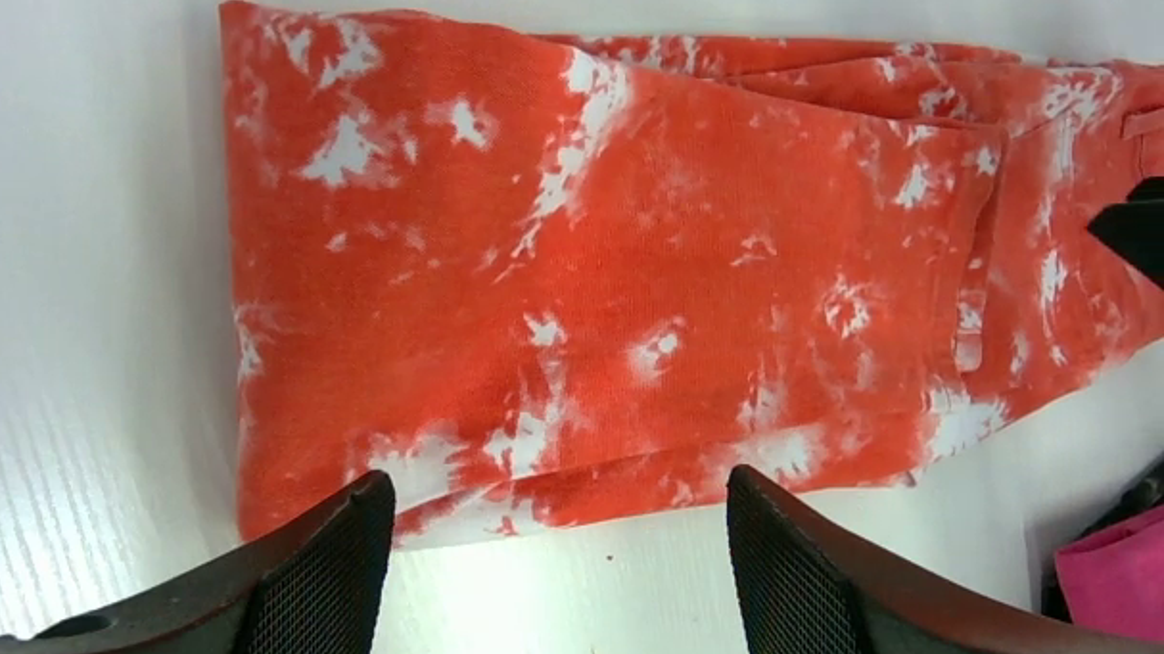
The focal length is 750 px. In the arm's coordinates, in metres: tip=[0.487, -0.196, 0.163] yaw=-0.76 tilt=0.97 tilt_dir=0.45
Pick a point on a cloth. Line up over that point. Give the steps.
Cloth: pixel (560, 277)
Where the gripper would land: (395, 446)
Offset right in the image ≈ 0.065 m
Offset up in the image ≈ 0.061 m
Image right, in the arm's axes = (cos(yaw), sin(yaw)) = (cos(-0.76), sin(-0.76)) = (0.725, -0.689)
Image up, in the arm's axes = (-sin(yaw), cos(yaw)) = (0.689, 0.725)
Move = offset right * image right + offset up * image up = 0.065 * (0.725, -0.689) + 0.061 * (0.689, 0.725) = (0.089, -0.001) m
Target = tip + move = (0.487, -0.196) + (0.089, -0.001) = (0.576, -0.197) m
Length of the move = sqrt(0.089^2 + (-0.001)^2) = 0.089 m
Already lined up (within 0.02 m)? 0.089 >= 0.02, so no
